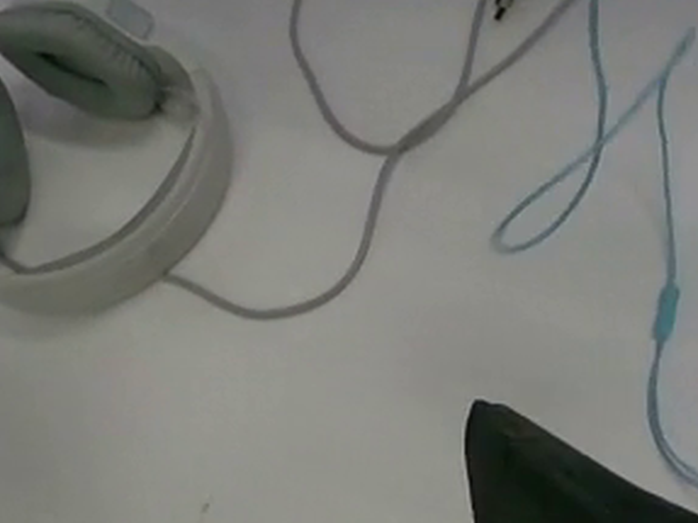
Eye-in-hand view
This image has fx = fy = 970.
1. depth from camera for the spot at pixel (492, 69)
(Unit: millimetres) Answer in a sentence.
The depth at the spot at pixel (492, 69) is 539 millimeters.
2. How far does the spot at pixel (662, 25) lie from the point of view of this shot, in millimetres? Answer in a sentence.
In camera coordinates, the spot at pixel (662, 25) has a depth of 521 millimeters.
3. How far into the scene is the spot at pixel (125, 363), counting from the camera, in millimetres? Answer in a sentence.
From the look of it, the spot at pixel (125, 363) is 503 millimeters from the camera.
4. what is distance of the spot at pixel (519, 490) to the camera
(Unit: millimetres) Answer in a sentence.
The spot at pixel (519, 490) appears at a camera distance of 125 millimeters.
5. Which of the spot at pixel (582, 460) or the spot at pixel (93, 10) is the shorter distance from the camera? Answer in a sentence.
Weighing the spot at pixel (582, 460) against the spot at pixel (93, 10) for camera distance, the nearer is the spot at pixel (582, 460).
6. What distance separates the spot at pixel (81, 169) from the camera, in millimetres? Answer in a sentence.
The spot at pixel (81, 169) appears at a camera distance of 590 millimeters.
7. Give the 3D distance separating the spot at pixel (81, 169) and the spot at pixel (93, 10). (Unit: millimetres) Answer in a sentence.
The spot at pixel (93, 10) lies at a distance from the spot at pixel (81, 169) of about 105 millimeters.
